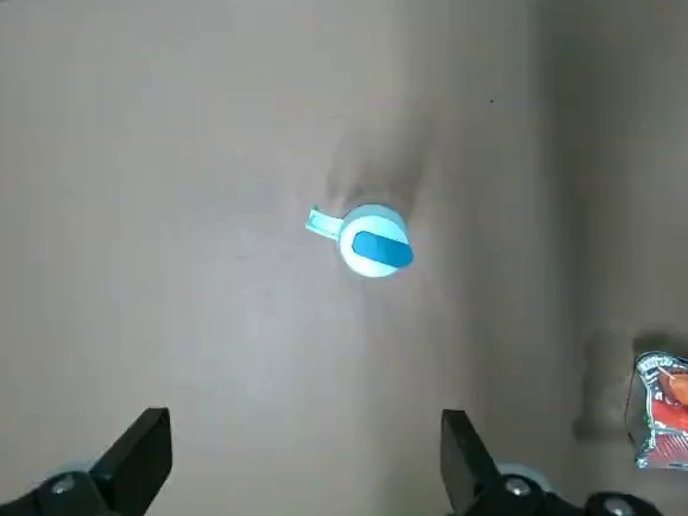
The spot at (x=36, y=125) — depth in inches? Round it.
About 23 inches from the camera.

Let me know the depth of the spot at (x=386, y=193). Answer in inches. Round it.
Estimated at 23 inches.

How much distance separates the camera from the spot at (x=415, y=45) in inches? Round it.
The depth is 22 inches.

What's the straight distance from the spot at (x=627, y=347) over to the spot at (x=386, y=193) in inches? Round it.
Roughly 15 inches in a straight line.

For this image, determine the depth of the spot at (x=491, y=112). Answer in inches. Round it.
Roughly 22 inches from the viewpoint.

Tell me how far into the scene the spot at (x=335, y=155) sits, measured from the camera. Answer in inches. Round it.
That's 23 inches.

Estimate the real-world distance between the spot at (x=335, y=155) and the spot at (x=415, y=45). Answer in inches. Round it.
About 6 inches, straight-line.

